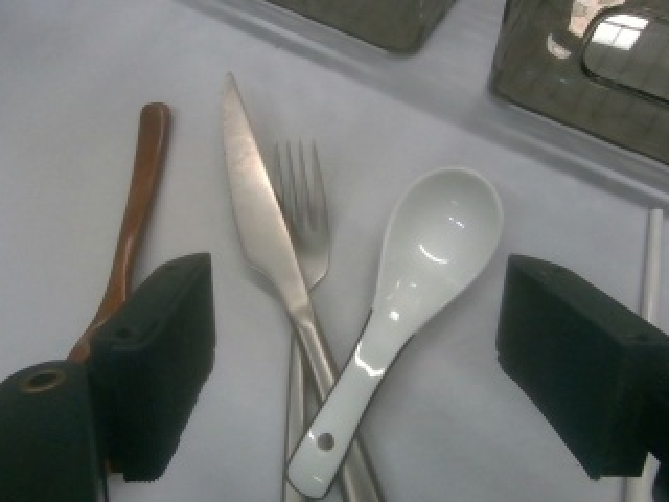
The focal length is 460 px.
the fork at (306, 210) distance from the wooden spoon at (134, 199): 8.3 centimetres
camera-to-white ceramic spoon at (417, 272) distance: 17.9 centimetres
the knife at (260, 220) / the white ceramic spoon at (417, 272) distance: 6.8 centimetres
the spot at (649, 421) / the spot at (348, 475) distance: 11.1 centimetres
